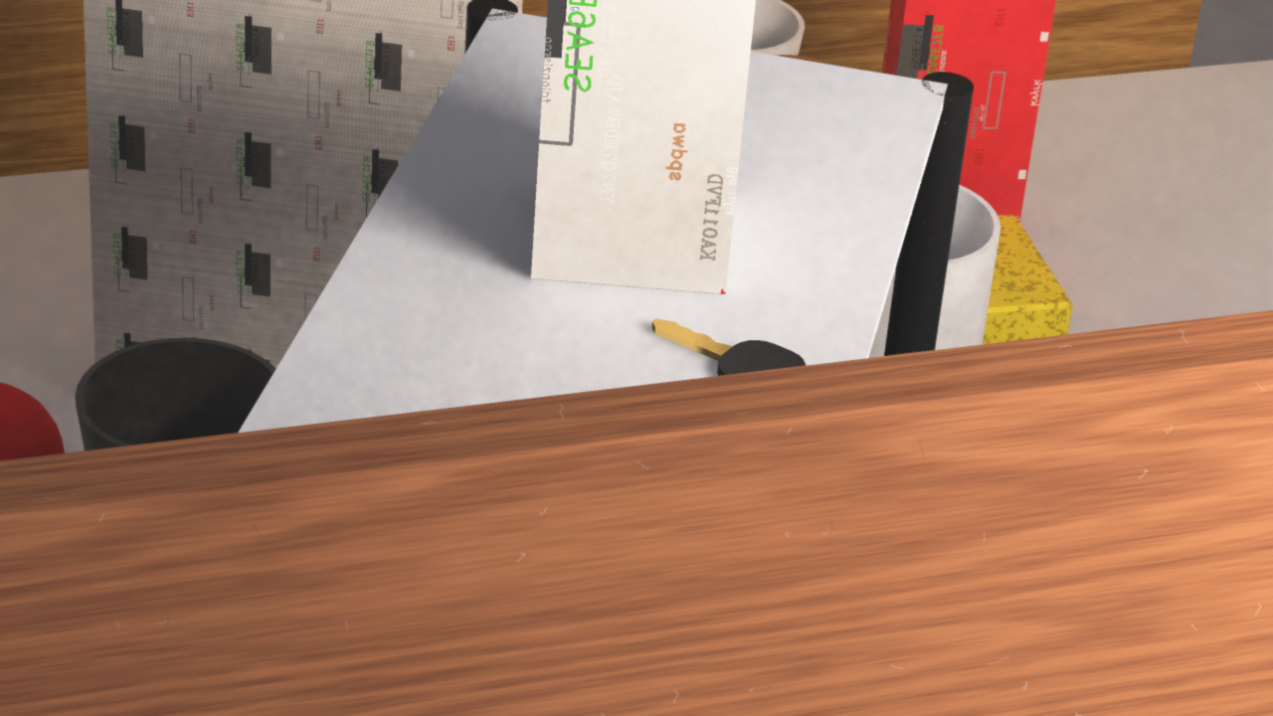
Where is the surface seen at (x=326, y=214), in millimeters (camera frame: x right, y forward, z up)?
(-142, 1397, 66)

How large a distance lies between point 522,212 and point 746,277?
84 millimetres

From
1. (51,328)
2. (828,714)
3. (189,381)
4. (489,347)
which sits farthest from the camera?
(51,328)

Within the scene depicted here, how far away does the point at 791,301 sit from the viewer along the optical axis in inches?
40.00

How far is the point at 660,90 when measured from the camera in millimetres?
975

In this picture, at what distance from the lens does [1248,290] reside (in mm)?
1643

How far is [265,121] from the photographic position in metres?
1.38

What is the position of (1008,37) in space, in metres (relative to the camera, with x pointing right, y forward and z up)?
(0.195, 1.596, 0.168)

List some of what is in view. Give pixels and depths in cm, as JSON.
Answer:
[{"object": "key", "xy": [728, 354], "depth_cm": 98.0}]

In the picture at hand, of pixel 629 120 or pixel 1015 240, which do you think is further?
pixel 1015 240

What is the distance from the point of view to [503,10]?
1.18 meters

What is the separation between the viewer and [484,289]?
100.9 centimetres

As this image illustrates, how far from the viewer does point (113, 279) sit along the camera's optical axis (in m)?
1.43

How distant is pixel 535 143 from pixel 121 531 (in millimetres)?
448

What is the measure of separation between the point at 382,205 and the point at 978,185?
655 millimetres

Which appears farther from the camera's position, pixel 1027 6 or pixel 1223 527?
pixel 1027 6

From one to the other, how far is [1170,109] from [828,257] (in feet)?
2.68

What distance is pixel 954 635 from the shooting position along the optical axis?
76.3cm
